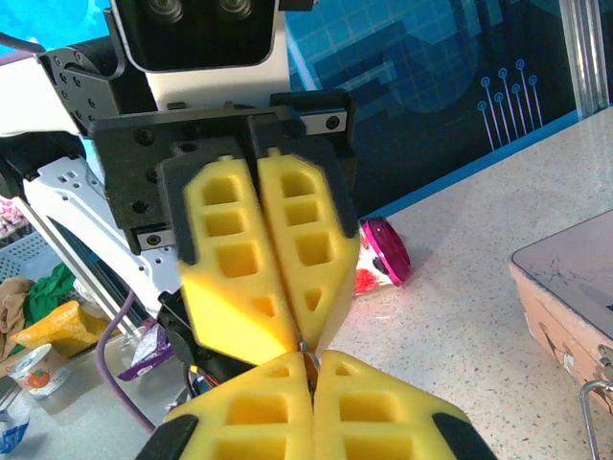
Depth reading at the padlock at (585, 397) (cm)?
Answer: 23.9
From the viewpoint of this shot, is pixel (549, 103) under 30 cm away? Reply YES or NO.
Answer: NO
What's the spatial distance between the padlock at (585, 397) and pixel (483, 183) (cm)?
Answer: 46.4
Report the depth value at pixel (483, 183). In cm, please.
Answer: 64.3
